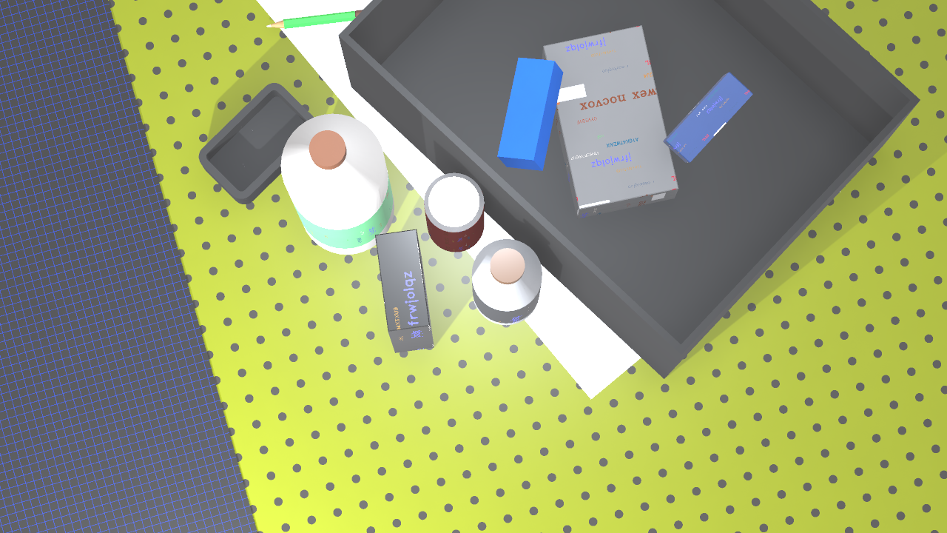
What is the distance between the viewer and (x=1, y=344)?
316.0 centimetres

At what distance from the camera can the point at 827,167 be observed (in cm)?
248.4

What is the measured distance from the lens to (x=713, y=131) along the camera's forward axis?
7.743 feet

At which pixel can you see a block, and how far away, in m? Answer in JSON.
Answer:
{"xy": [530, 114], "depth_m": 2.404}

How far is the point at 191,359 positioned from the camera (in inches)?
124.28

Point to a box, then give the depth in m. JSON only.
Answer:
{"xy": [404, 291], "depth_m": 2.292}

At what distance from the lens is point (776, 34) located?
2.433 metres

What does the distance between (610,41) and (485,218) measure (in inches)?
7.94

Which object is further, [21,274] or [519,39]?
[21,274]

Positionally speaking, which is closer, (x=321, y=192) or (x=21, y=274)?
(x=321, y=192)

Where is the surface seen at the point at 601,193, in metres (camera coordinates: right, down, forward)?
(0.116, -0.066, 2.424)

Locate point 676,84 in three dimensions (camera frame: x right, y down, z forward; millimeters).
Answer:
(190, -171, 2496)

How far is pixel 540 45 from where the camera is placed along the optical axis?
2.501 m

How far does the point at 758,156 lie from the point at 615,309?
0.250 meters

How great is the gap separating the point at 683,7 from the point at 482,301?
0.363 m

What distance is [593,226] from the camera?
247.8 centimetres

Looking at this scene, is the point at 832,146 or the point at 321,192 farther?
the point at 832,146

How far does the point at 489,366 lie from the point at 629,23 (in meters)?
0.349

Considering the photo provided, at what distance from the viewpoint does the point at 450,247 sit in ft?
8.025
